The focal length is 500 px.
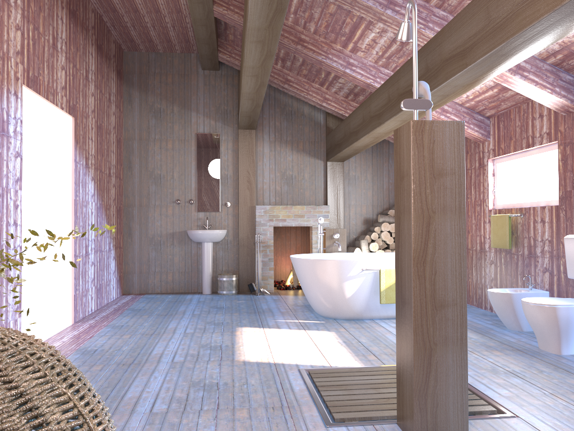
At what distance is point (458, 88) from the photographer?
3580mm

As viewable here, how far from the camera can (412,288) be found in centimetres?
226

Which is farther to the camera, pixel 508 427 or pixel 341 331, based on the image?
pixel 341 331

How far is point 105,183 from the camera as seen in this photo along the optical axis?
6416 mm

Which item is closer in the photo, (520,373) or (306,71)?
(520,373)

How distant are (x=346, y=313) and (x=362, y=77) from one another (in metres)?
2.60

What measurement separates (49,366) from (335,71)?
16.5ft

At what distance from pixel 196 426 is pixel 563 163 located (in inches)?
150

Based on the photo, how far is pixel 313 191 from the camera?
25.4 feet

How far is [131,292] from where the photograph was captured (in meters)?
7.41

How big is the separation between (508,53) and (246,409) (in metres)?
2.49

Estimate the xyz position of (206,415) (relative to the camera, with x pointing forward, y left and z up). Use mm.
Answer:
(2632, 426, -1055)

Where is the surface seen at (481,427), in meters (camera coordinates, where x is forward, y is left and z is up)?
(2.44, -0.95, -1.04)

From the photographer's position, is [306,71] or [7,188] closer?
[7,188]

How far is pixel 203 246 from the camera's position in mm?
7299

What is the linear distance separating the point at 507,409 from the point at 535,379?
644 millimetres

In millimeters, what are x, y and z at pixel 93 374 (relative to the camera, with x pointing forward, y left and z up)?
(3362, 1306, -1075)

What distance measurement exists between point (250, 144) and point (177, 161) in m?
1.13

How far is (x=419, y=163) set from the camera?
2270mm

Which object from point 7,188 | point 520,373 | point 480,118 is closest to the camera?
point 520,373

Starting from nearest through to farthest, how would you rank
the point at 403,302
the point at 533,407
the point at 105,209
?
the point at 403,302, the point at 533,407, the point at 105,209

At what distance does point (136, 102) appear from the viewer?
7.48 m

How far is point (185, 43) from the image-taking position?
7170 millimetres
